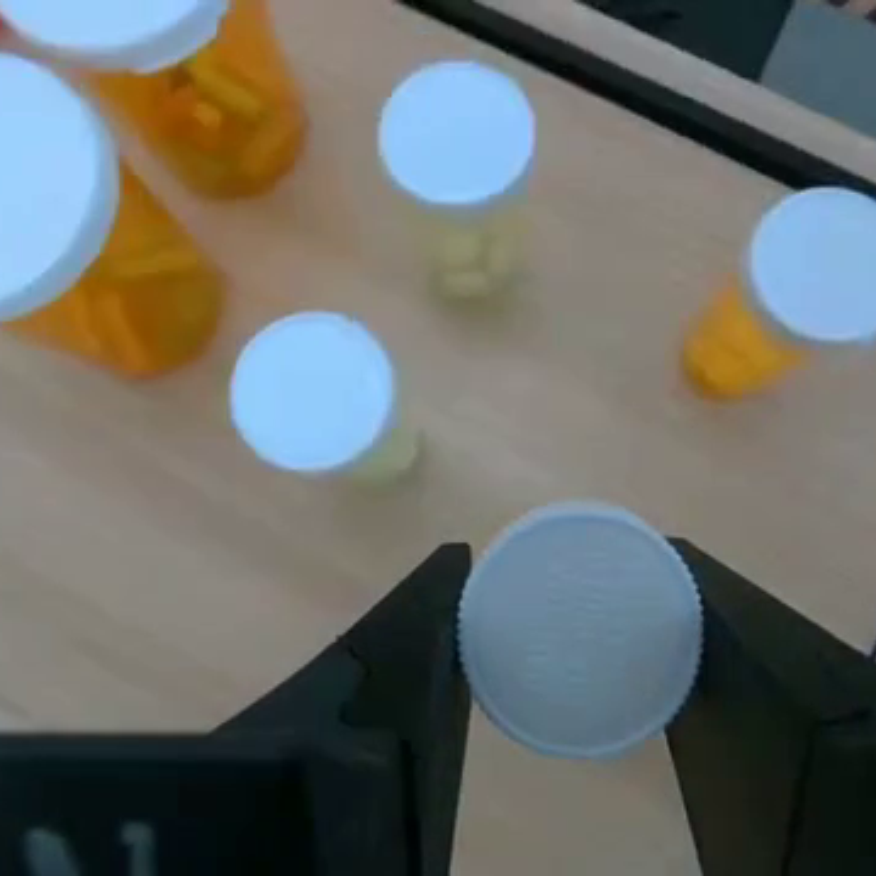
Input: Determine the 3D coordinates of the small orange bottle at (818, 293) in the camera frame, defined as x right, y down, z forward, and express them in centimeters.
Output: (5.3, -2.3, 12.3)
